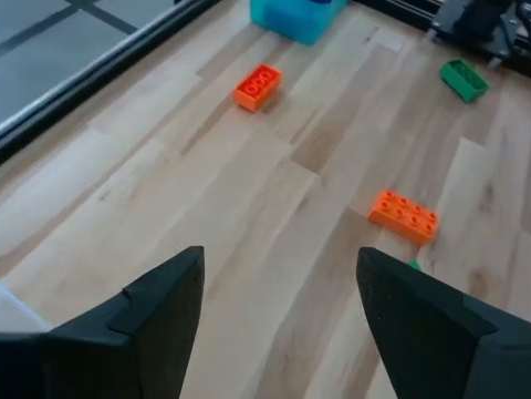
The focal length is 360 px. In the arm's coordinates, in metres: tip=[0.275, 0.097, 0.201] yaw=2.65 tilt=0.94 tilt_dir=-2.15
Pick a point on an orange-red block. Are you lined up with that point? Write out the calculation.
Orange-red block: pixel (398, 214)
Spot straight below the gripper: (237, 372)
Error right in the picture ≈ 0.157 m
Error up in the picture ≈ 0.145 m
Picture right, in the arm's axes = (cos(yaw), sin(yaw)) = (cos(2.65), sin(2.65)) = (-0.882, 0.472)
Picture up, in the arm's axes = (-sin(yaw), cos(yaw)) = (-0.472, -0.882)
Move = error right × picture right + error up × picture up = 0.157 × (-0.882, 0.472) + 0.145 × (-0.472, -0.882) = (-0.207, -0.054) m
Target = tip + move = (0.275, 0.097) + (-0.207, -0.054) = (0.068, 0.043) m
Length of the move = √((-0.207)² + (-0.054)²) = 0.214 m
Lined up (within 0.02 m)? 0.214 ≥ 0.02, so no
